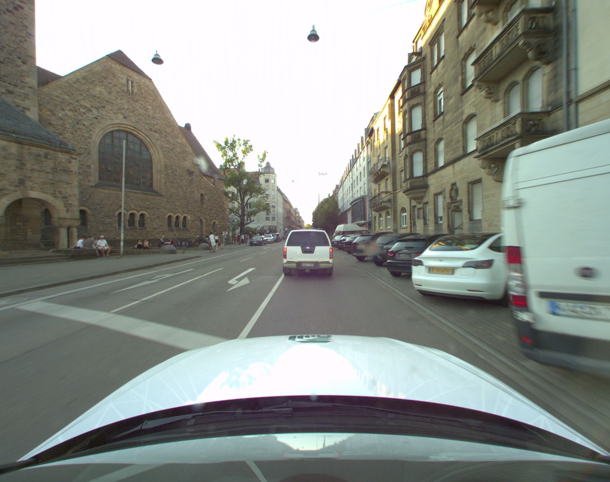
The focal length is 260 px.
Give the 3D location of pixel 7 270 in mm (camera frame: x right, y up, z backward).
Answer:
(-13133, -1279, -11784)

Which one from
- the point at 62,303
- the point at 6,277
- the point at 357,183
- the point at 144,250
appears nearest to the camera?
the point at 62,303

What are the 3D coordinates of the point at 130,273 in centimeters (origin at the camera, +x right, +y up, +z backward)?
(-758, -140, -1160)

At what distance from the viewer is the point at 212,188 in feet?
124

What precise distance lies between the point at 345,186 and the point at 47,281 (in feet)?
217

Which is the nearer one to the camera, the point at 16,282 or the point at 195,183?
the point at 16,282

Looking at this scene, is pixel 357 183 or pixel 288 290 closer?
pixel 288 290

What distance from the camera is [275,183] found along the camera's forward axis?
248 feet

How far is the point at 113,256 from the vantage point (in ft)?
59.3

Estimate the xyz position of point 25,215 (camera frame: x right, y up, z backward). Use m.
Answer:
(-19.58, 1.76, -18.59)

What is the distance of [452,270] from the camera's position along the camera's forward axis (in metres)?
5.16

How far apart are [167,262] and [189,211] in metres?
18.9

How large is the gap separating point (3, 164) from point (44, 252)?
5.48m

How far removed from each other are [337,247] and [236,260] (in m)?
12.5

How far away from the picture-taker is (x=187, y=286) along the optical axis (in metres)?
7.92

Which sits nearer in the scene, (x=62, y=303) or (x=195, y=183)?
(x=62, y=303)

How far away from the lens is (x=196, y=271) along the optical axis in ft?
37.6

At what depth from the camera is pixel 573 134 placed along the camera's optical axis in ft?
7.74

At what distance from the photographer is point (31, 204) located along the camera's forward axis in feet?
61.7

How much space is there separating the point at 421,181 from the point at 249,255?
1441cm

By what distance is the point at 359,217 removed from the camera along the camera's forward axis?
45.9 meters

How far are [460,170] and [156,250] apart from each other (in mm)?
26018

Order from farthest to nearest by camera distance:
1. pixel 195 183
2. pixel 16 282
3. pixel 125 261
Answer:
pixel 195 183, pixel 125 261, pixel 16 282
